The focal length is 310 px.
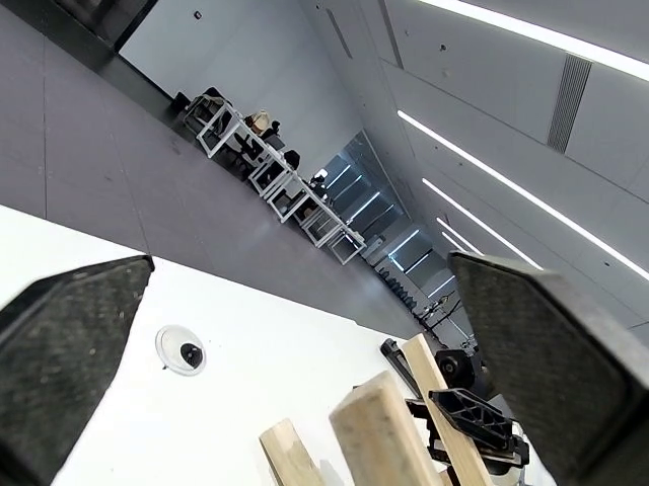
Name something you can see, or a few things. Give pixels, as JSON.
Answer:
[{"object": "pale wall", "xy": [254, 51]}, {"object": "vent grille", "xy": [564, 100]}]

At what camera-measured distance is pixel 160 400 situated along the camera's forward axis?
0.248 metres

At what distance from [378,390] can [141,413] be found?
7.18 inches

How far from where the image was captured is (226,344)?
0.362 m

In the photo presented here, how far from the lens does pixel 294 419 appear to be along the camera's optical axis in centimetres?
35.7

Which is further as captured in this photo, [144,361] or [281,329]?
[281,329]

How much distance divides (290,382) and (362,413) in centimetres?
17.1

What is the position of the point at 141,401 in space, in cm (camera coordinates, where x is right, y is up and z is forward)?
(-13.7, -11.3, 23.5)

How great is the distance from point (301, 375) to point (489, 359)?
1.319ft

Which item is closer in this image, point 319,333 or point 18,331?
point 18,331

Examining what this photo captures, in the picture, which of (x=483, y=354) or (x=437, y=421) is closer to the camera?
(x=483, y=354)

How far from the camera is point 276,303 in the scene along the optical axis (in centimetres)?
55.8

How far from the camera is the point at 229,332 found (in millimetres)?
385

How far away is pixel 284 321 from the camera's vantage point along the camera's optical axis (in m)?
0.527

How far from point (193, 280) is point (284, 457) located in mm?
236

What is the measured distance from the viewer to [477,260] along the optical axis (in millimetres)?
81

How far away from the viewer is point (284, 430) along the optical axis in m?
0.315

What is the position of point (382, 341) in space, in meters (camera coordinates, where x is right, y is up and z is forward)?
(0.192, -0.271, 0.952)
